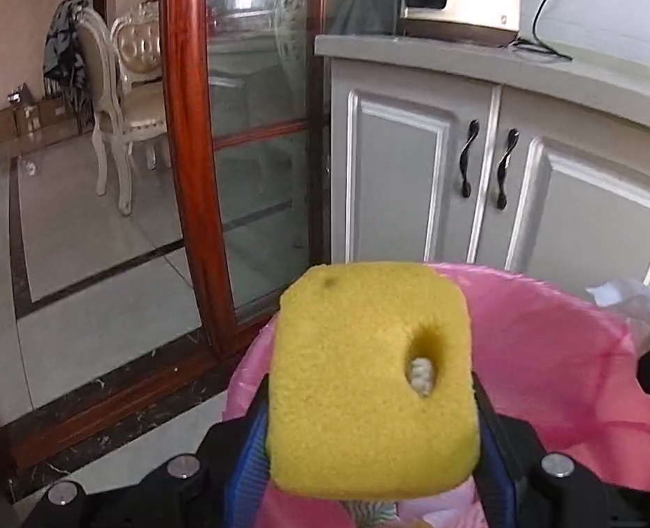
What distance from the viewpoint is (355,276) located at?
0.12 m

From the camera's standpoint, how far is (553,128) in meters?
0.50

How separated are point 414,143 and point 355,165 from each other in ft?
0.56

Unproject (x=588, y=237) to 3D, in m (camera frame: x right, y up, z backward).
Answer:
(0.364, 0.040, -0.516)

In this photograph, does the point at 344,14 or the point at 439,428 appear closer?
the point at 439,428

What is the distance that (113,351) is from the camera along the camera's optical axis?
1.18m

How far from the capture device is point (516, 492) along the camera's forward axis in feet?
0.22

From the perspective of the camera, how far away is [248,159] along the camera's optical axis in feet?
3.23

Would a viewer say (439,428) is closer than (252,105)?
Yes

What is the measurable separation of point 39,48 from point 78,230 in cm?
336.5

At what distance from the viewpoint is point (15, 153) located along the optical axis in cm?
328.7

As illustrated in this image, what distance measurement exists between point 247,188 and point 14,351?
98.8 cm

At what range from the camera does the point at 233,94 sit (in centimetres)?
87.5

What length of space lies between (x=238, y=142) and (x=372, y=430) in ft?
3.02

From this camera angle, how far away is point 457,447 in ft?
0.30

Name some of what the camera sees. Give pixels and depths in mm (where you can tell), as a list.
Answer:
- red-framed glass door [249,101]
- yellow sponge [370,382]: 103 mm
- pink-lined trash bin [555,351]: 261 mm

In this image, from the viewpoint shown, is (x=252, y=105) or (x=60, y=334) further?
(x=60, y=334)

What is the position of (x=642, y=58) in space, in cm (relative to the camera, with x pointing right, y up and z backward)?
(74.2, 51.2, -73.0)
